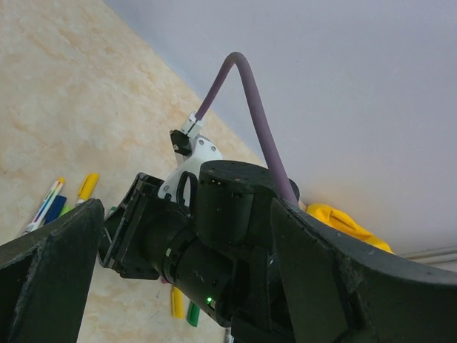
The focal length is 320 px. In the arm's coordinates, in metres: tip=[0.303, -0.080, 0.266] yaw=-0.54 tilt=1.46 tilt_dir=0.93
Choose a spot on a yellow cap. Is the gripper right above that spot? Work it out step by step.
Yellow cap: pixel (89, 181)
Going straight down, the gripper lands at: (7, 285)
Offset right in the image ≈ 0.059 m
Offset up in the image ≈ 0.132 m
Image right, in the arm's axes = (cos(yaw), sin(yaw)) = (cos(-0.54), sin(-0.54)) = (0.858, -0.514)
Image up, in the arm's axes = (-sin(yaw), cos(yaw)) = (0.514, 0.858)
Move = offset right × image right + offset up × image up = 0.059 × (0.858, -0.514) + 0.132 × (0.514, 0.858) = (0.118, 0.083) m
New position = tip + move = (0.303, -0.080) + (0.118, 0.083) = (0.421, 0.003) m
Distance to move = √(0.118² + 0.083²) = 0.144 m
Lined up (within 0.02 m)? 0.144 ≥ 0.02, so no
